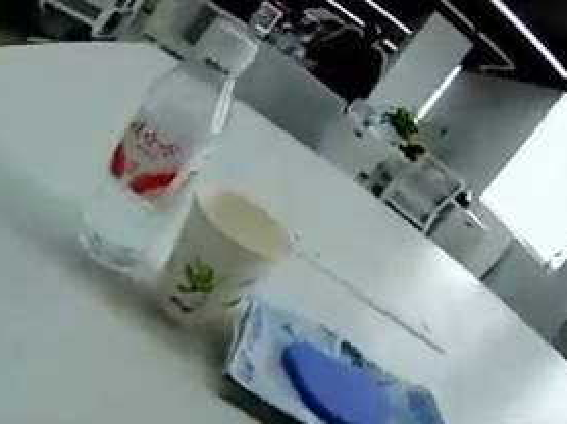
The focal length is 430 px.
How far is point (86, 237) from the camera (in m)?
0.28
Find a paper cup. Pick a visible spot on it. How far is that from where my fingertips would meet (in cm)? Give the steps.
Where the fingertips would meet: at (259, 422), depth ≈ 12.4 cm
Paper cup: at (229, 245), depth ≈ 25.1 cm
Forward = object depth - fingertip depth = 25.1 - 12.4 = 12.7 cm
Right of the fingertips ≈ -2.0 cm
Down from the fingertips ≈ -5.7 cm
Total distance = √(forward² + right² + down²) = √(12.7² + (-2.0)² + (-5.7)²) = 14.1 cm
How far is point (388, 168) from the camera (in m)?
3.31
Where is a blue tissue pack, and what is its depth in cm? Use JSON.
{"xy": [292, 372], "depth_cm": 30.8}
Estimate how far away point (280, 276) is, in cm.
43.5
